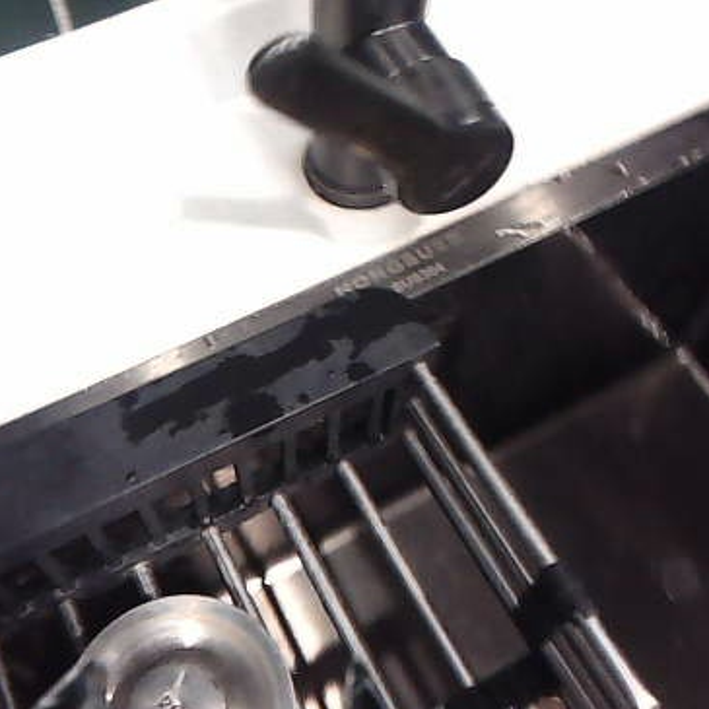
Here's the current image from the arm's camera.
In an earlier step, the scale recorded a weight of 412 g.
Operator: The faucet seen at (381, 90) — depth?
Robot: around 9.6 in
Operator: The faucet seen at (381, 90) — how much sideways and how much up or down to line up?
Robot: right by 1.1 in, up by 0.9 in
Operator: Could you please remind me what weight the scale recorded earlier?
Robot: 412 g
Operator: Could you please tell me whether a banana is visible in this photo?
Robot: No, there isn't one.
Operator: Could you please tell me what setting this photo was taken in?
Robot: At a sink
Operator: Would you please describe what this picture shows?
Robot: A black faucet stands on a white counter beside a dark sink, with a slotted black piece, metal rods and a round, clear or shiny object in the lower part of the view.
